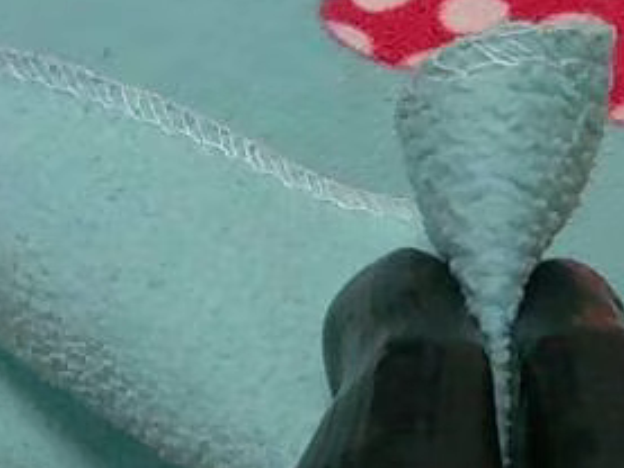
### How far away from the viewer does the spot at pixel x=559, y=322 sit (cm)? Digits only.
7.6

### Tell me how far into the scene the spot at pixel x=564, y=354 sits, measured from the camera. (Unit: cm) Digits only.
7.1

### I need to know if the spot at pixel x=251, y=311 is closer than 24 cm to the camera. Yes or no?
Yes

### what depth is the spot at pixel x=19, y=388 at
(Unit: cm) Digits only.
15.8

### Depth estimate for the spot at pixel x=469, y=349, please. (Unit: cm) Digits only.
7.1

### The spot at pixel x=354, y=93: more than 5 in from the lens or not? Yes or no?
Yes

